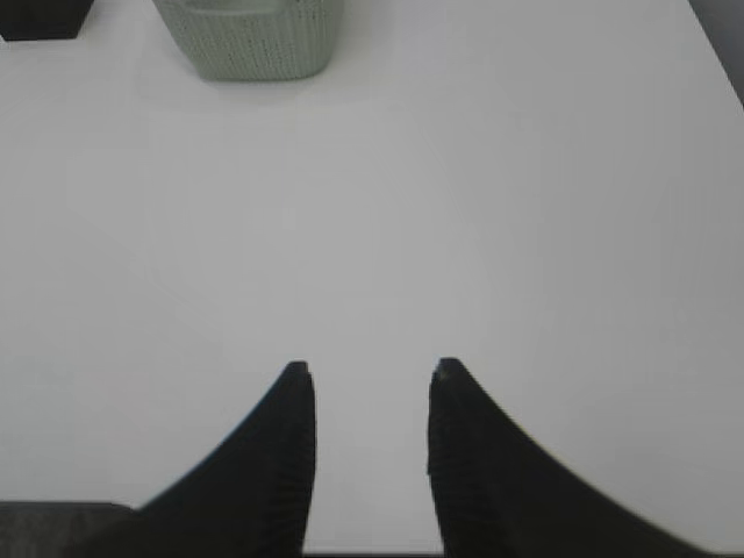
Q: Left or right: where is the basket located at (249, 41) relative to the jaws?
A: Easy: left.
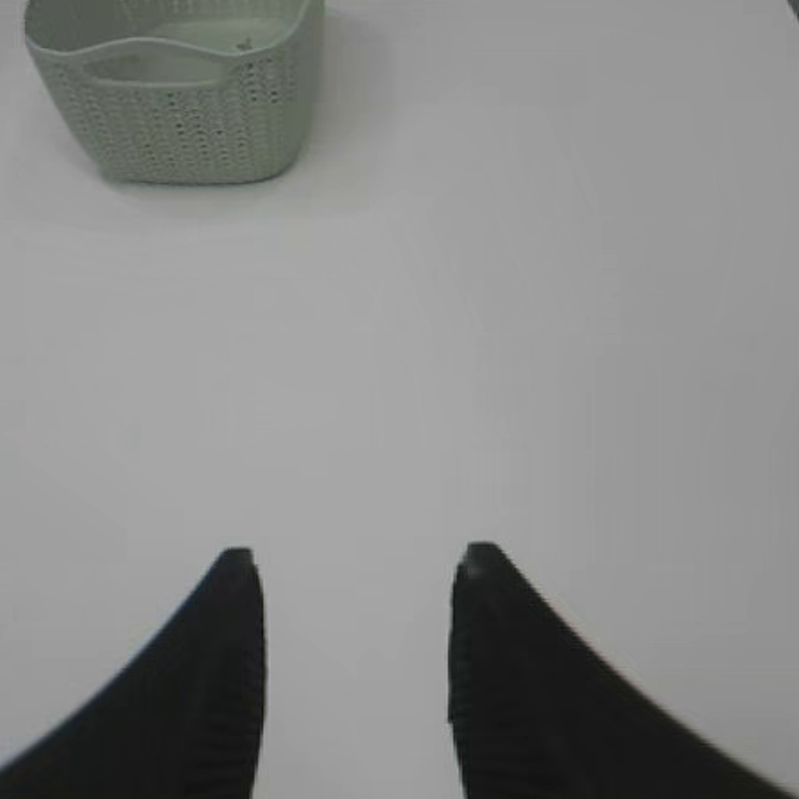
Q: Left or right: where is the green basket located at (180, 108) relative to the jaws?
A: Easy: left.
